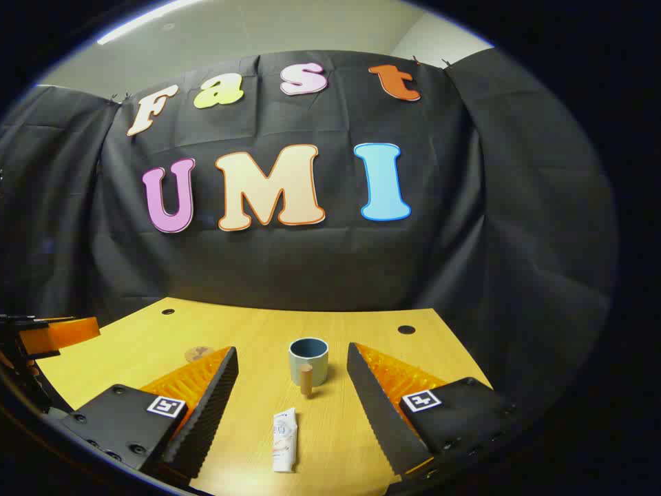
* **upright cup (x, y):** 309,361
